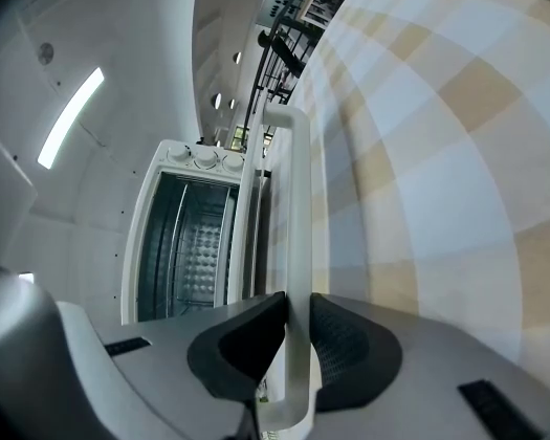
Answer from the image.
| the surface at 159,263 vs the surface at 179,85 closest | surface at 159,263 |
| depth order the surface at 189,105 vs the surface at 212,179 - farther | surface at 189,105 |
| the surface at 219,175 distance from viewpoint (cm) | 33.0 |
